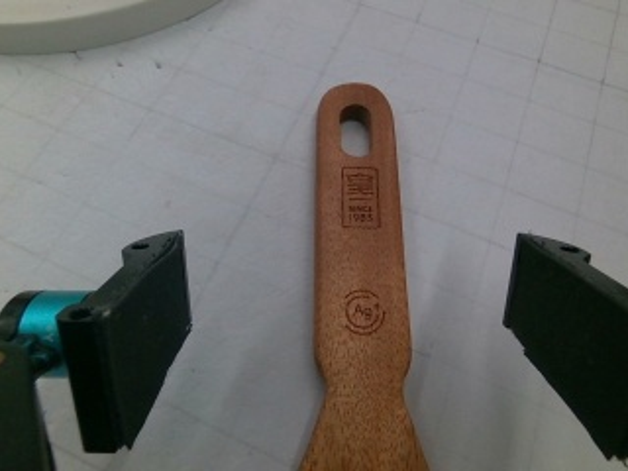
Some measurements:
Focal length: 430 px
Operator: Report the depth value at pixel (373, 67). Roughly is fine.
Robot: 15 cm
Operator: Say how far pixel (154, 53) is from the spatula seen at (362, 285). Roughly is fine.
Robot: 11 cm
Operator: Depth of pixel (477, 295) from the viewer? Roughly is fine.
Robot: 12 cm
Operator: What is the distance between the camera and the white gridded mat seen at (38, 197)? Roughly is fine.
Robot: 13 cm
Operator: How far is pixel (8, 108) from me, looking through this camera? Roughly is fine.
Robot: 14 cm
